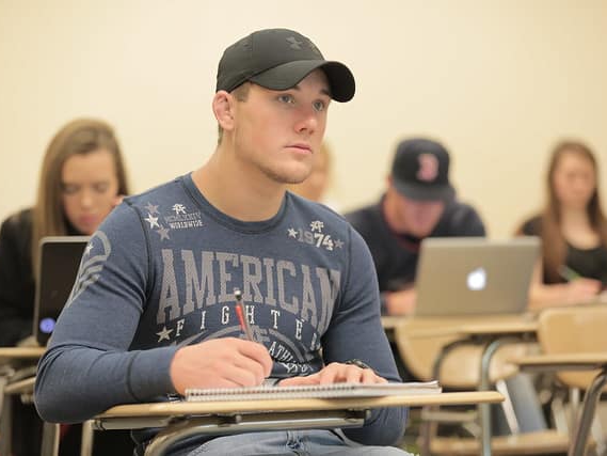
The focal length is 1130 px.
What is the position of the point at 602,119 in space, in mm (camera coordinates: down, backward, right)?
(-589, -6118, 1617)

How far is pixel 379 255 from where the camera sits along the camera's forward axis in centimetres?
457

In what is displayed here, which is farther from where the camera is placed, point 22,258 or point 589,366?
point 22,258

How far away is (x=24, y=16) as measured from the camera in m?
3.45

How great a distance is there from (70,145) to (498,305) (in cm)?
163

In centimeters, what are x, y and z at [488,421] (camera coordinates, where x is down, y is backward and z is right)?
(55, -321, 52)

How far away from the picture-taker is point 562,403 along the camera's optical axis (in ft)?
15.4

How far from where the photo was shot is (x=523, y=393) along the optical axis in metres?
4.29

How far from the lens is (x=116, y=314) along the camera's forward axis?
1758 mm

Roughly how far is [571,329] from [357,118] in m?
2.70

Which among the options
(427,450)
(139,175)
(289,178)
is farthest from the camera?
(139,175)

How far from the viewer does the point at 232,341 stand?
1.60 m

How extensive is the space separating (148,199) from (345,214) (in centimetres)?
303

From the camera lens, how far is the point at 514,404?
168 inches

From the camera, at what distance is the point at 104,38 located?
3.11 metres

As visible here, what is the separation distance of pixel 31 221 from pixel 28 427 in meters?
0.57

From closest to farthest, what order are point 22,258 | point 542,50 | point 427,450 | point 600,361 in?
point 600,361 → point 22,258 → point 427,450 → point 542,50

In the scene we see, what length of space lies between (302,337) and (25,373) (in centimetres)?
100

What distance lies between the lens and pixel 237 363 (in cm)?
158

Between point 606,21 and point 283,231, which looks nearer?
point 283,231

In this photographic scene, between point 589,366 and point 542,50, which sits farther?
point 542,50

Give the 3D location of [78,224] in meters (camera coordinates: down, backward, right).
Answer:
(-0.01, -3.10, -0.62)

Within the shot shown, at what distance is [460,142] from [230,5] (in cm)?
363
